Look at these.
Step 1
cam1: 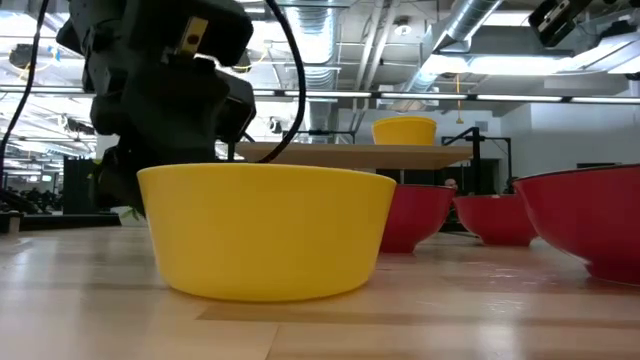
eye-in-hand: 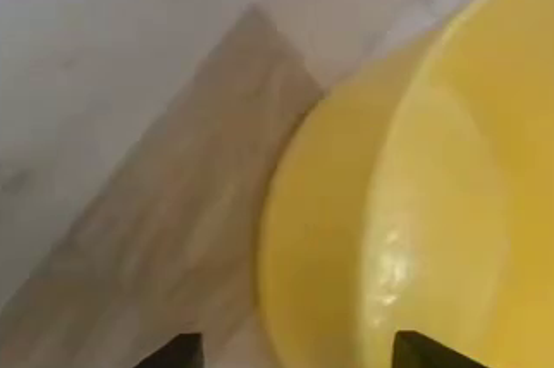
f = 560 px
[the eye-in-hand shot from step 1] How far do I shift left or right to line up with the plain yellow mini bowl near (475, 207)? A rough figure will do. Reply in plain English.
Centering the tool tip on the plain yellow mini bowl near (475, 207) calls for a sideways translation of 59 millimeters right.
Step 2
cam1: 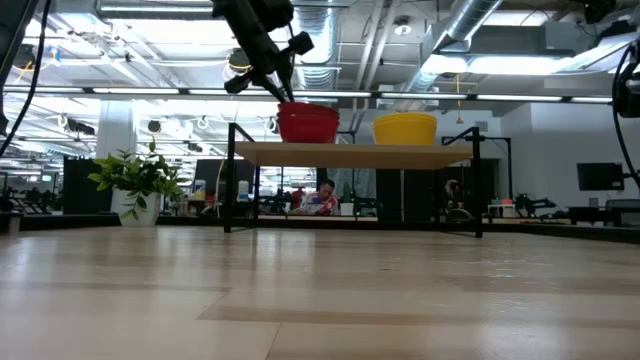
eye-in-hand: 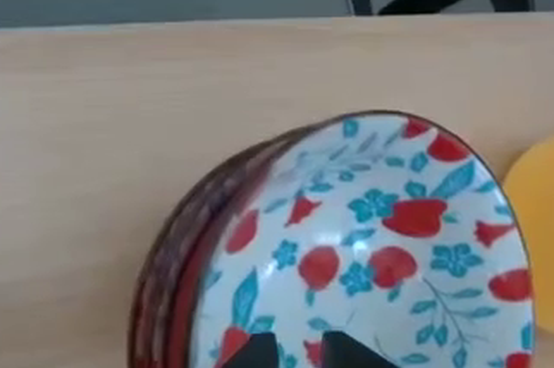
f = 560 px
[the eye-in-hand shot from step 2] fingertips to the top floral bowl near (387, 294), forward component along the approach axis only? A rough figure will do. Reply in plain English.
Counting only the direction the gripper points, the top floral bowl near (387, 294) is ahead of the jaw tips by 71 millimeters.
